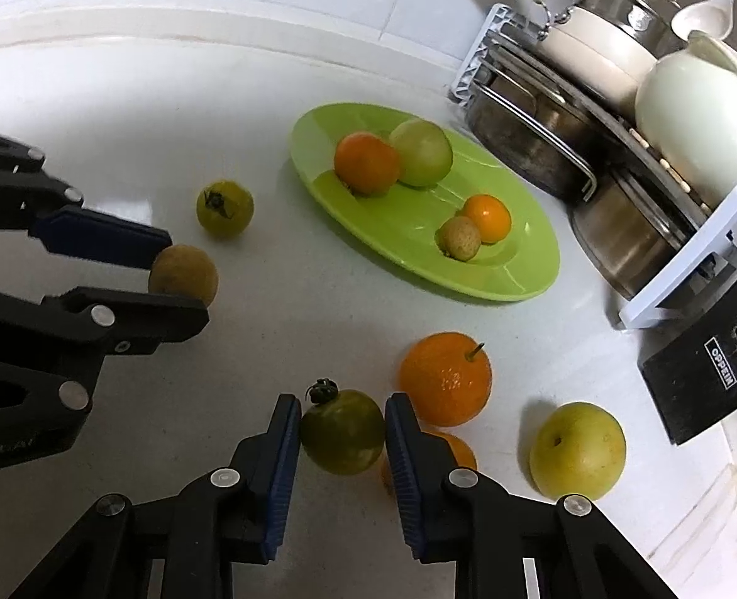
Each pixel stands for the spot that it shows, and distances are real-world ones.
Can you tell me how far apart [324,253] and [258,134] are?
0.416 ft

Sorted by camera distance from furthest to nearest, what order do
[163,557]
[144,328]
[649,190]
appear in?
[649,190], [144,328], [163,557]

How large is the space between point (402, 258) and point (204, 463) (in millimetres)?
134

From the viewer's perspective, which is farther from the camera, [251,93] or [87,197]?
[251,93]

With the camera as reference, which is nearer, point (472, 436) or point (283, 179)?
point (472, 436)

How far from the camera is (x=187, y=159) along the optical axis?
0.22 meters

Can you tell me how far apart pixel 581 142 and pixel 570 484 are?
36.0cm

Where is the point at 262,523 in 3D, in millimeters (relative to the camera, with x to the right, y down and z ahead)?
(-21, 46, 67)

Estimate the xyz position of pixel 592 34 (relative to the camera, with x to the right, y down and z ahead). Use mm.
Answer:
(246, -280, 290)

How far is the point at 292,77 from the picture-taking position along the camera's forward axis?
35.8 centimetres

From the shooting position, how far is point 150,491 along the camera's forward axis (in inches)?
4.16

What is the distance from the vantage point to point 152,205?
0.18 metres

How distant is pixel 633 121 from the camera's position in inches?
11.67

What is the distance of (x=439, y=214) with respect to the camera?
268 mm

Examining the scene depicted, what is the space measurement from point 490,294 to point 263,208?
136 millimetres

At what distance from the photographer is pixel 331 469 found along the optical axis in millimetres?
116

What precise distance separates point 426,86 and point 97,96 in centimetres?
42.1

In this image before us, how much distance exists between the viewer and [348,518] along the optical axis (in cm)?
12.7

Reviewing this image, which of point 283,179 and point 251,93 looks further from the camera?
point 251,93

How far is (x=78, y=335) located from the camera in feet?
0.23

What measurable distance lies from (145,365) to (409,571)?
0.426 ft

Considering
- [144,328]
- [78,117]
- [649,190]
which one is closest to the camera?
[144,328]

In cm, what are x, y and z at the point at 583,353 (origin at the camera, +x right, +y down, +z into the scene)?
(15.4, 3.9, 24.6)
